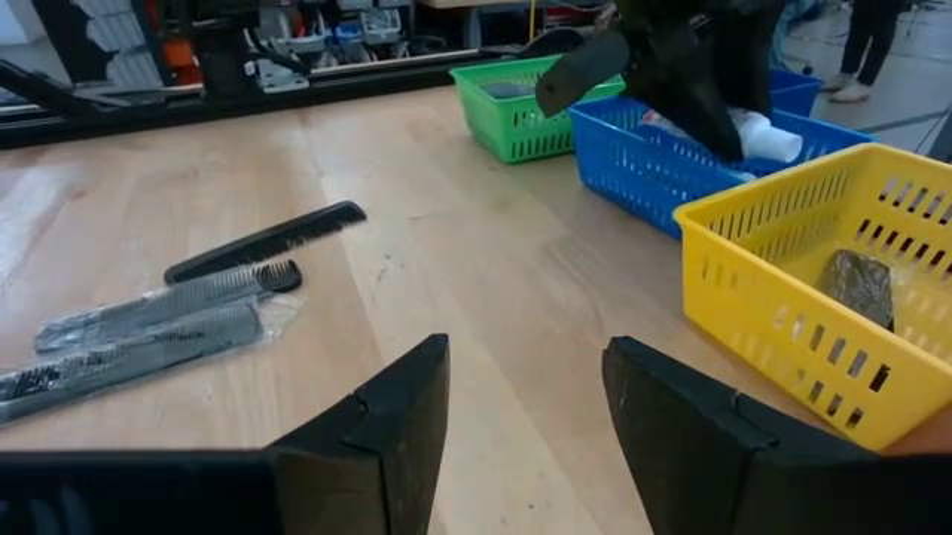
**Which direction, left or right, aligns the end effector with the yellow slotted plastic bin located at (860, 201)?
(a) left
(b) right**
b

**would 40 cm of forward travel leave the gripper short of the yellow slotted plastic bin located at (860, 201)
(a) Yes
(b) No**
b

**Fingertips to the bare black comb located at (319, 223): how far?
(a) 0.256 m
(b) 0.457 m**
a

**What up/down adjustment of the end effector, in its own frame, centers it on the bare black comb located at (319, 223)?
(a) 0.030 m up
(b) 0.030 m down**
b

